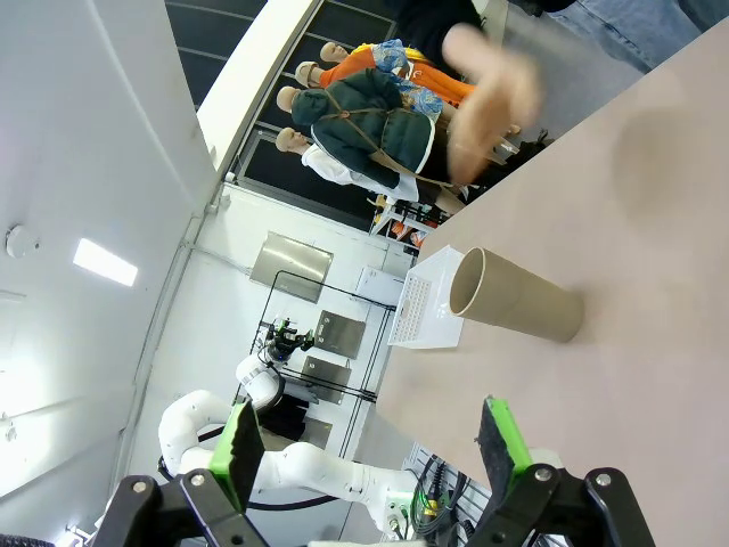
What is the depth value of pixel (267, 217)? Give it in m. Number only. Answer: 4.363
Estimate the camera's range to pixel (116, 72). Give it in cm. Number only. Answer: 170.8
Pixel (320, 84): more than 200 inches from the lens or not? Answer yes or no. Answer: no
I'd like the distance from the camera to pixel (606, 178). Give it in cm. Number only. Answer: 49.8
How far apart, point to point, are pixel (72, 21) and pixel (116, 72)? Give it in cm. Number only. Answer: 54.2
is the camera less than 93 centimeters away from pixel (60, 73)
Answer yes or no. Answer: no
